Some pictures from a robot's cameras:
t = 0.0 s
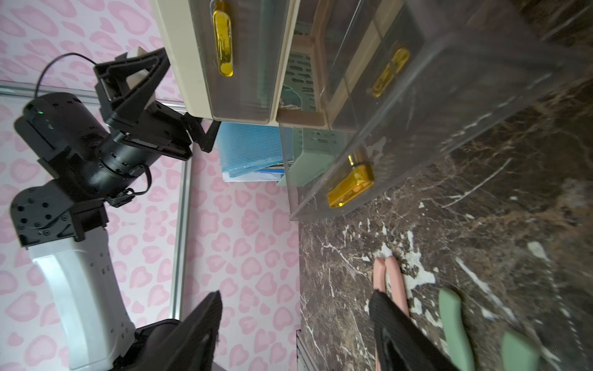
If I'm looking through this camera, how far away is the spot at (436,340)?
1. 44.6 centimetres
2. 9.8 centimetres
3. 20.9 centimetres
3. 20.9 centimetres
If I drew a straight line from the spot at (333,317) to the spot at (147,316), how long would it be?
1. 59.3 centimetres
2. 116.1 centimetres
1. 59.3 centimetres
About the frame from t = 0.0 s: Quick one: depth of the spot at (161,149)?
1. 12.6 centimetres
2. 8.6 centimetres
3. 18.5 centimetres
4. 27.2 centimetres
4. 27.2 centimetres
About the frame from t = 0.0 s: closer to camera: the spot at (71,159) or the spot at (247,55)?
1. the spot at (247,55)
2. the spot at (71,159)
1. the spot at (247,55)
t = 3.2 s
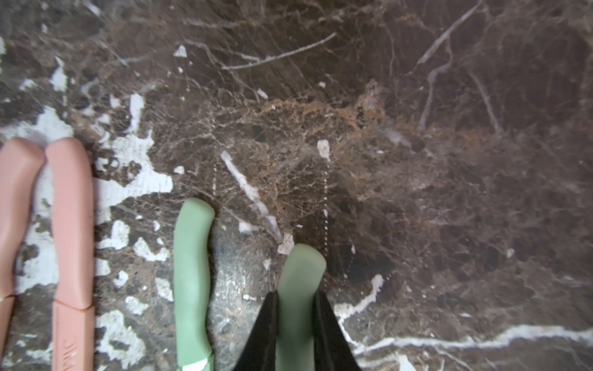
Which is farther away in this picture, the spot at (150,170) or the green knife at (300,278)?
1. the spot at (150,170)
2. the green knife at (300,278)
1. the spot at (150,170)
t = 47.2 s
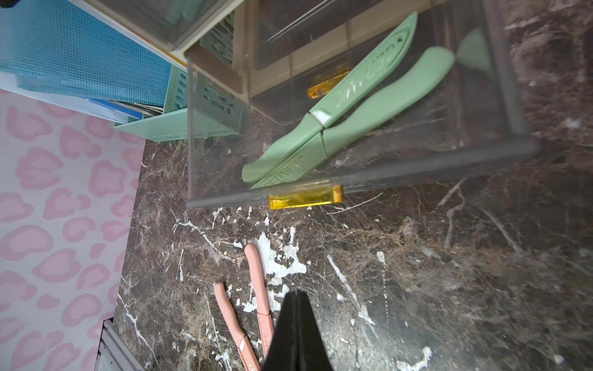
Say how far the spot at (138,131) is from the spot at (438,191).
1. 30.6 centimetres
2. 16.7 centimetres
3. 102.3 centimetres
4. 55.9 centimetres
4. 55.9 centimetres
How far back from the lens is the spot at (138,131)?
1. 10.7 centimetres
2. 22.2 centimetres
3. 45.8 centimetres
3. 45.8 centimetres
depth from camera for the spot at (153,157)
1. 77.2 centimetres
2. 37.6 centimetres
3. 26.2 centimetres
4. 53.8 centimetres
4. 53.8 centimetres
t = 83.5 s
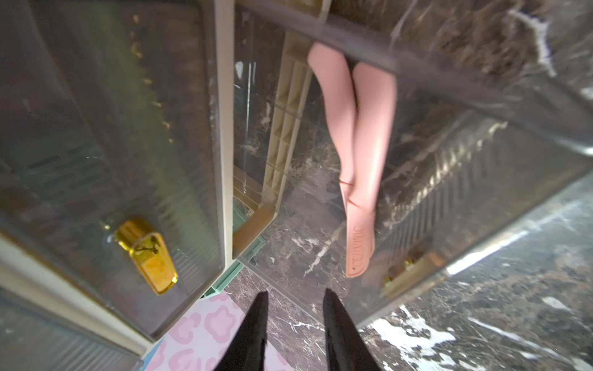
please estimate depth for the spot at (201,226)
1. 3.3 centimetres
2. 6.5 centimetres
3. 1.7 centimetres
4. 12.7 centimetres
4. 12.7 centimetres
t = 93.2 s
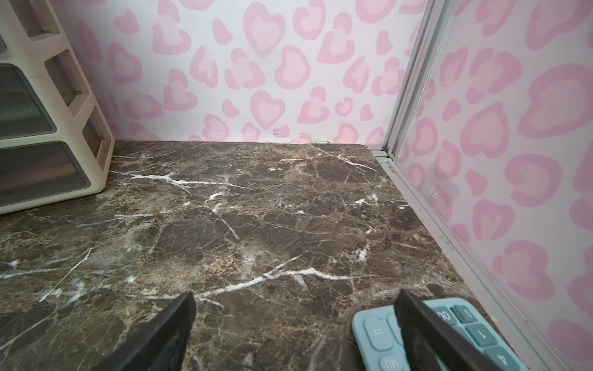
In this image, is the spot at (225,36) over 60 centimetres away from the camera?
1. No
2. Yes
1. No
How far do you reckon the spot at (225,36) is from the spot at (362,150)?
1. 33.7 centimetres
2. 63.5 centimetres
1. 33.7 centimetres
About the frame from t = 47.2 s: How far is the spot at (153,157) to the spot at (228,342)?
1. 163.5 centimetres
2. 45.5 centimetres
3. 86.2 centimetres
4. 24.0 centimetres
2. 45.5 centimetres
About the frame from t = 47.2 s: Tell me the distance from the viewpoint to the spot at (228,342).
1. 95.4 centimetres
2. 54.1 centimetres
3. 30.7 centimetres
3. 30.7 centimetres
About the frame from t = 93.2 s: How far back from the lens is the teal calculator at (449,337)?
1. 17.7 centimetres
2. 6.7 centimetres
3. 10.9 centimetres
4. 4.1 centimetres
2. 6.7 centimetres
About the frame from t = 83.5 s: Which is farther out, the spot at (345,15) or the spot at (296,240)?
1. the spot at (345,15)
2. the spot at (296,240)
2. the spot at (296,240)
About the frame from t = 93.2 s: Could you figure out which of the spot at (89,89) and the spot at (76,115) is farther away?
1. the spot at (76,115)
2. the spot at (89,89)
2. the spot at (89,89)
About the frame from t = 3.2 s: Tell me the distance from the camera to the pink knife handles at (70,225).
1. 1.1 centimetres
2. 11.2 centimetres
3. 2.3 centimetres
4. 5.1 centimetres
2. 11.2 centimetres
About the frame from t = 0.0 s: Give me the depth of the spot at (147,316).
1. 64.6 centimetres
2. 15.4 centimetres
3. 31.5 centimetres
1. 64.6 centimetres
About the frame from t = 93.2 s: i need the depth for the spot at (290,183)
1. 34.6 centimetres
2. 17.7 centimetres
1. 34.6 centimetres
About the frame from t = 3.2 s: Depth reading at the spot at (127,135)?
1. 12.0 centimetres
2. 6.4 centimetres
1. 12.0 centimetres
